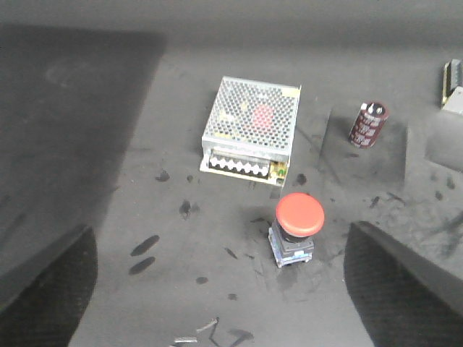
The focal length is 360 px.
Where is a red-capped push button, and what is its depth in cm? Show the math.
Location: (299, 211)
Opposite edges: (276, 214), (323, 214)
Apparent span = 323 - 276 = 47 px
Actual span ≈ 3.8 cm
Distance from the camera = focal length · actual span / apparent span = 360 · 3.8 / 47 = 29.1 cm
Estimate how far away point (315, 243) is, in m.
0.352
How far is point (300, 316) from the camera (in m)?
0.314
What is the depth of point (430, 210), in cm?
38.0
